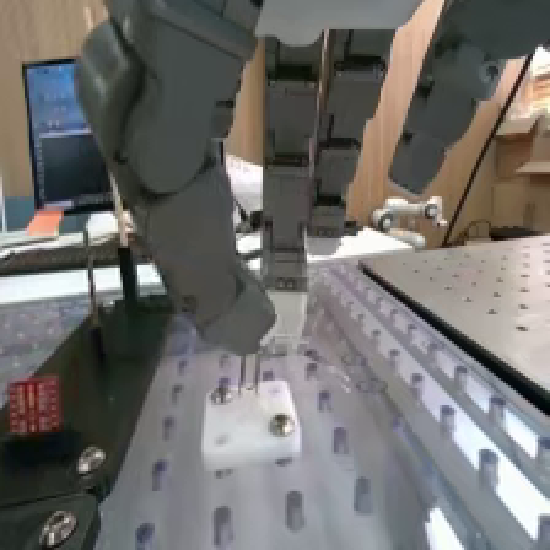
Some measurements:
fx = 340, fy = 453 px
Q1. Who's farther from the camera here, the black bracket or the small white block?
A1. The black bracket.

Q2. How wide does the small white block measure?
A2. Roughly 38 millimetres.

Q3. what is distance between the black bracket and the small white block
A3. Roughly 92 millimetres.

